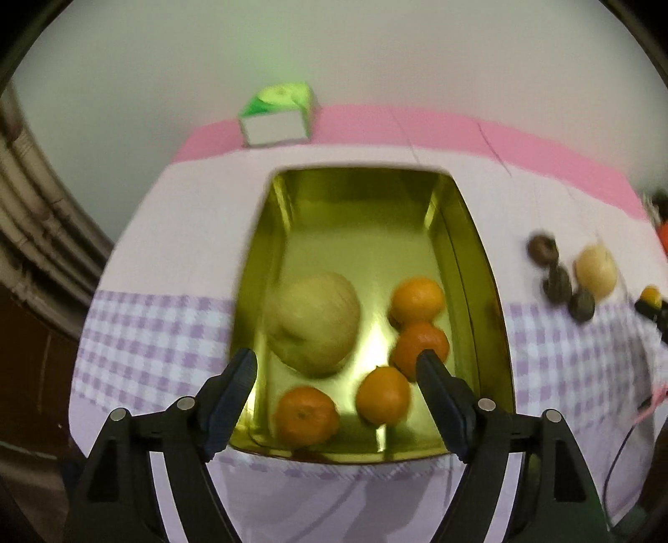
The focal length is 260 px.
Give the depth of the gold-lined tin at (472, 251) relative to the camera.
180 mm

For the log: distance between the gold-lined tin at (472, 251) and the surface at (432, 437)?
142 mm

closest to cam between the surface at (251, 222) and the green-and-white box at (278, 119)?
the surface at (251, 222)

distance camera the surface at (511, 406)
112 mm

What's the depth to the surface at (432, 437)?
146 mm

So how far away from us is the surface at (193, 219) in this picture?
260 mm

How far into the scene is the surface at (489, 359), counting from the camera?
150 mm

